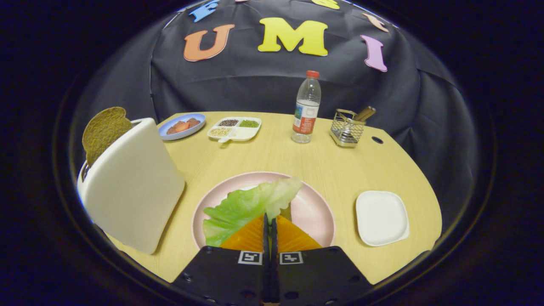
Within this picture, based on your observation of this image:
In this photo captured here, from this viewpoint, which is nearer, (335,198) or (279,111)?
(335,198)

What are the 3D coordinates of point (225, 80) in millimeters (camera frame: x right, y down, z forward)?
(-258, -446, 569)

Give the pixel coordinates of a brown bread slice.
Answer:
(104, 131)

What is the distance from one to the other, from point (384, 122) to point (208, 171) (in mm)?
1015

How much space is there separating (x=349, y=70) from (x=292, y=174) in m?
0.72

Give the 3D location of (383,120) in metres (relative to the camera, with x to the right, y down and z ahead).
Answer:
(0.726, -0.275, 0.669)

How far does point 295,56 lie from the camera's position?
0.50 m

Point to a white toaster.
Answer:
[131,191]

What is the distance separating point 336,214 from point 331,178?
0.10m

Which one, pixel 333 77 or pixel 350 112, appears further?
pixel 333 77

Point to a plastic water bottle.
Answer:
(306, 108)

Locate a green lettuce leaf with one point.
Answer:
(246, 206)

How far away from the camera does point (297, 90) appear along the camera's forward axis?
2.042 feet

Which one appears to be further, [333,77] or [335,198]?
[333,77]

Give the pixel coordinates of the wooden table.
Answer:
[255, 155]

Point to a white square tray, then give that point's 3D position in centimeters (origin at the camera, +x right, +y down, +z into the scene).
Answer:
(381, 217), at (21.9, 14.7, 18.6)

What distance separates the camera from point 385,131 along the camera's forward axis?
0.71 m

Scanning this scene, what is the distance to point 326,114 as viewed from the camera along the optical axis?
0.71 metres

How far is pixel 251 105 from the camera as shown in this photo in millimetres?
667

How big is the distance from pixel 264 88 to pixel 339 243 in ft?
2.41

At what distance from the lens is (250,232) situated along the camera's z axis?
100 mm

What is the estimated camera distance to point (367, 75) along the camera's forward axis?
1.661 ft
